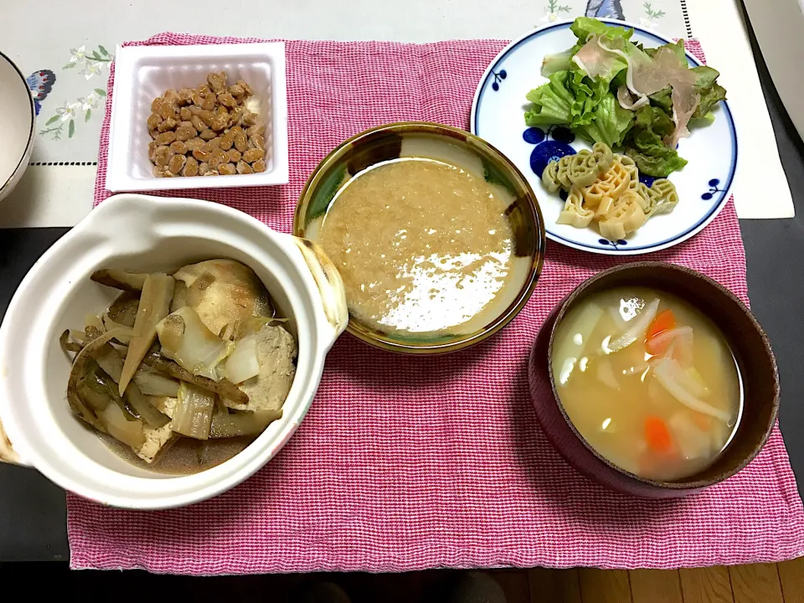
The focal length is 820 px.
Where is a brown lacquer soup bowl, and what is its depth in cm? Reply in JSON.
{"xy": [733, 334], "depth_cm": 42.0}
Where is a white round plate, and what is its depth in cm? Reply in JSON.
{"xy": [516, 145], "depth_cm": 49.9}
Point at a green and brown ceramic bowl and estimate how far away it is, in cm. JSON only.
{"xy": [449, 154], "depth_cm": 46.2}
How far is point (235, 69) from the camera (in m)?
0.485
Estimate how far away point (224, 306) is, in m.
0.393
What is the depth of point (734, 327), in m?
0.416
